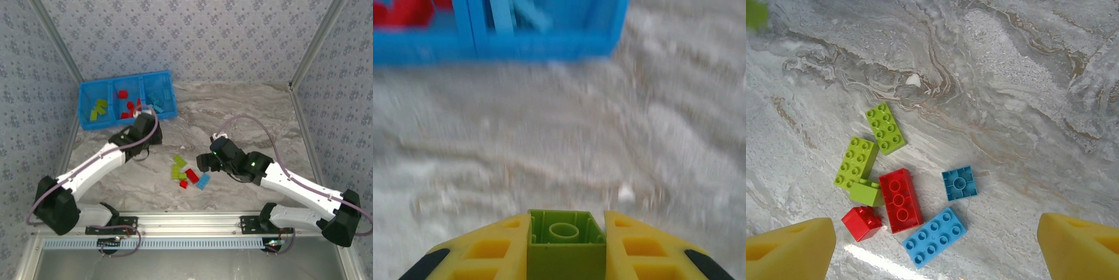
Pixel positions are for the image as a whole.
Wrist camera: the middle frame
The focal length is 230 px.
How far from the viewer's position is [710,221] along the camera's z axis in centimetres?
27.9

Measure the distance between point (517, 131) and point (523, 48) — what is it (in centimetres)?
8.9

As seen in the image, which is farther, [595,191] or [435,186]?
[595,191]

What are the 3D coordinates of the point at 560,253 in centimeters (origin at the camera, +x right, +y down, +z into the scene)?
(-0.1, 3.9, 7.8)

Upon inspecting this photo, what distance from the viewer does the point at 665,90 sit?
319 mm

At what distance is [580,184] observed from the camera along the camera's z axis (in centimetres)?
25.8

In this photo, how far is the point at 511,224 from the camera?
8.0 centimetres

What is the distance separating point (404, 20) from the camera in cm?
23.0

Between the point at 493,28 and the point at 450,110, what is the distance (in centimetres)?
10.1

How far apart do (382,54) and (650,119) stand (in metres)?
0.30

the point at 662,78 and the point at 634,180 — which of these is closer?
the point at 634,180

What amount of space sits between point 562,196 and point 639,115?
0.15 meters

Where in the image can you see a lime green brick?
[564,245]

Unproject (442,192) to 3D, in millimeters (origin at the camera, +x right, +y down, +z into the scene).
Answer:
(-120, 52, 227)

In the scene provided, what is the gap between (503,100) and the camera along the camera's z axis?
26.6cm

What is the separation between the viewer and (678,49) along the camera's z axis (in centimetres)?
34.6

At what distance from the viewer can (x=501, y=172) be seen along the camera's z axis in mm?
244

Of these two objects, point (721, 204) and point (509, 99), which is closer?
point (509, 99)
